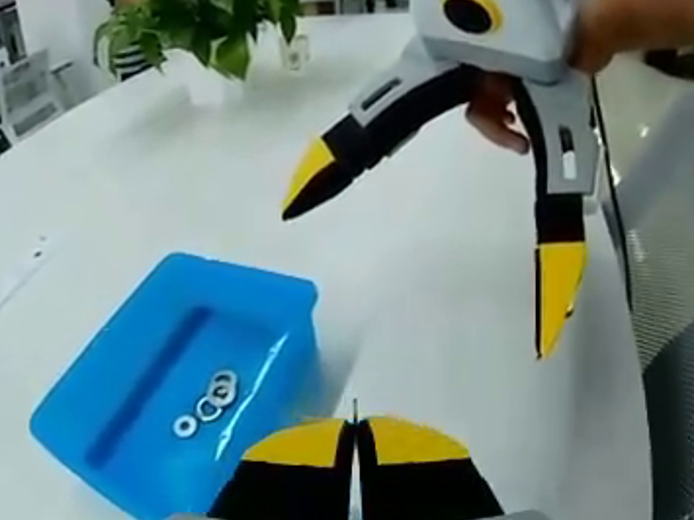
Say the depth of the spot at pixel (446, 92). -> 8.0 inches
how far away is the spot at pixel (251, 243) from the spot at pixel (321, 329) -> 5.0 inches
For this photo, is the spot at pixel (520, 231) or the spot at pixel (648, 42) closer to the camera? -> the spot at pixel (648, 42)
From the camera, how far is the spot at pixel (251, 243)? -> 14.8 inches
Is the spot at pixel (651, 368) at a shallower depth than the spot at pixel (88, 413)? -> no
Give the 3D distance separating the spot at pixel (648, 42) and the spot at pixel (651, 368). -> 10.3 inches
